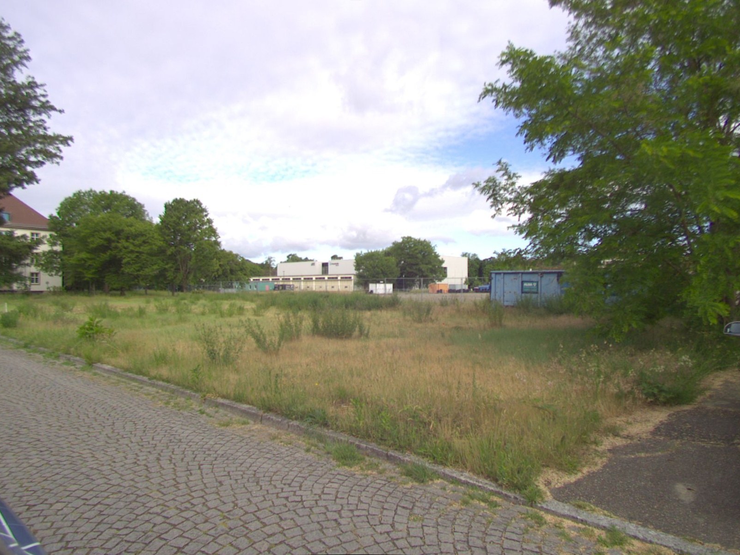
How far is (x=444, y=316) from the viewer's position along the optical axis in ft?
58.7

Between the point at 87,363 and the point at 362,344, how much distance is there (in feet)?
18.9

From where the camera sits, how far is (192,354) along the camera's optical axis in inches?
388

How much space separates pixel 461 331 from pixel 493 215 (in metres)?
3.89

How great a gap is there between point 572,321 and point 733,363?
18.0 ft

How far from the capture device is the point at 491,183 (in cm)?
972

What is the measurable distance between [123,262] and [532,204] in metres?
63.3

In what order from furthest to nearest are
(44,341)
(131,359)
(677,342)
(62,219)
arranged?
(62,219) > (44,341) > (131,359) > (677,342)

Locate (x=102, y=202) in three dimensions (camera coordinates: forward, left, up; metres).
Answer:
(77.34, 45.40, 12.31)

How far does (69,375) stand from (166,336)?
5.12 meters

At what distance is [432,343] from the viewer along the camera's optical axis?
36.2 feet

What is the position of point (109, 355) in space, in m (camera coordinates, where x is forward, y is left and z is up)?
(9.32, 5.33, -1.55)

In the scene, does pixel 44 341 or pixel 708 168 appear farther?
pixel 44 341

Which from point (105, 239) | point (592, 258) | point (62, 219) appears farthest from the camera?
point (62, 219)

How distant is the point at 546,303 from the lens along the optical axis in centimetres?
1647

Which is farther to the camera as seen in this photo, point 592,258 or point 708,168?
point 592,258

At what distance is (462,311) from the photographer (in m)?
18.1

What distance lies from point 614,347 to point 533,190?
3.45 metres

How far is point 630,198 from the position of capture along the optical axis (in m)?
8.65

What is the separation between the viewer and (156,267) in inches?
2002

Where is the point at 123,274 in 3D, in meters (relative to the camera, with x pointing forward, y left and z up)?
(61.69, 33.33, 0.36)

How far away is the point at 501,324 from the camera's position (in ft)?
43.6

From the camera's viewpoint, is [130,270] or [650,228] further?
[130,270]
